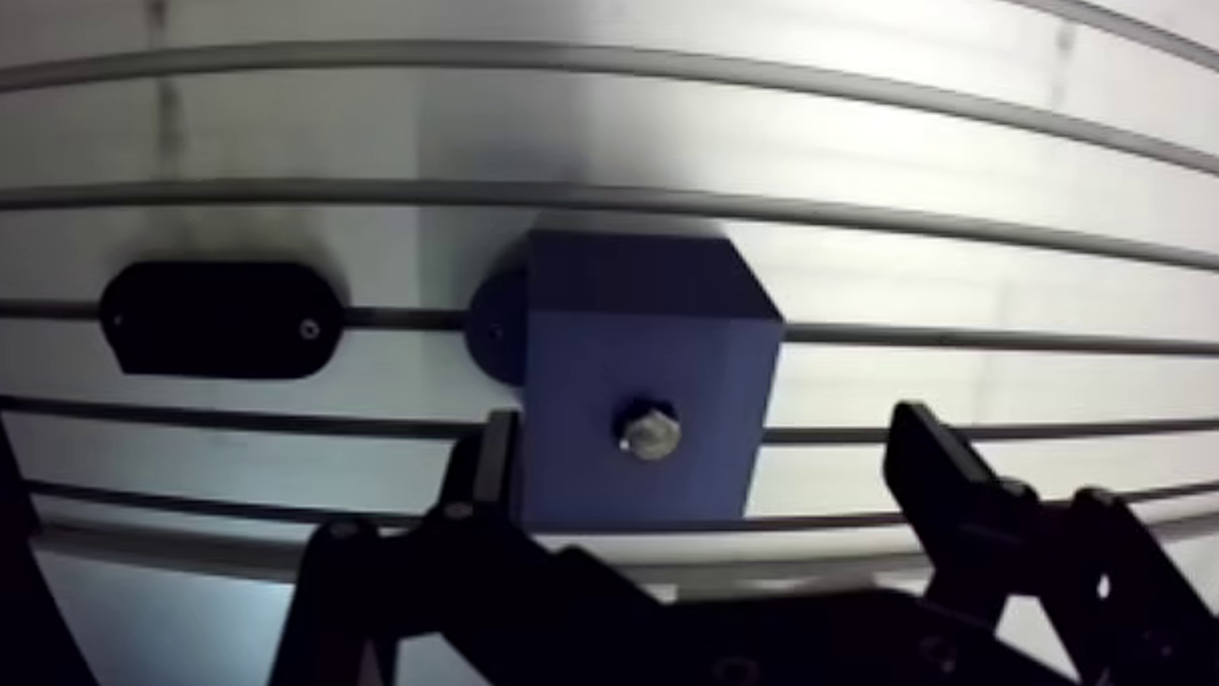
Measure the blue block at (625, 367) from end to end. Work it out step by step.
Physical size ≈ 10.1 cm
Endpoints: (625, 234), (625, 528)
Size in the image = 528 - 234 = 294 px
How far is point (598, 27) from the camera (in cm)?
24.4
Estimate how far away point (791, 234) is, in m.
0.281
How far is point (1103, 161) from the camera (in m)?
0.271
